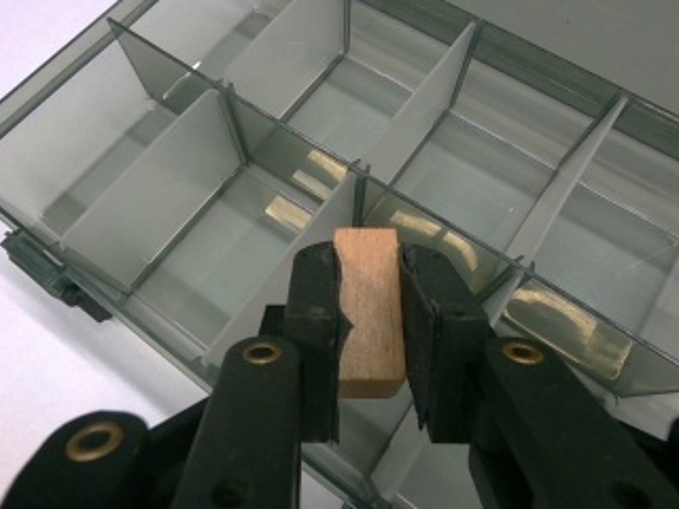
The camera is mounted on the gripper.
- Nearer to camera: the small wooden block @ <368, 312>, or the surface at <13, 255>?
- I'd say the small wooden block @ <368, 312>.
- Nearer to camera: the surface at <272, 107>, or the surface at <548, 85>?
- I'd say the surface at <548, 85>.
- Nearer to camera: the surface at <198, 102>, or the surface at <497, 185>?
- I'd say the surface at <198, 102>.
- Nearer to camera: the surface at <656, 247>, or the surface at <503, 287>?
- I'd say the surface at <503, 287>.
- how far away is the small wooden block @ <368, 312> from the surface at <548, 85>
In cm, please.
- approx 9.9 cm
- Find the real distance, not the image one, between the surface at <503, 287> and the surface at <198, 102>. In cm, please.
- approx 9.6 cm
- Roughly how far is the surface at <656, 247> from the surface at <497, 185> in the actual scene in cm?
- 5.6 cm
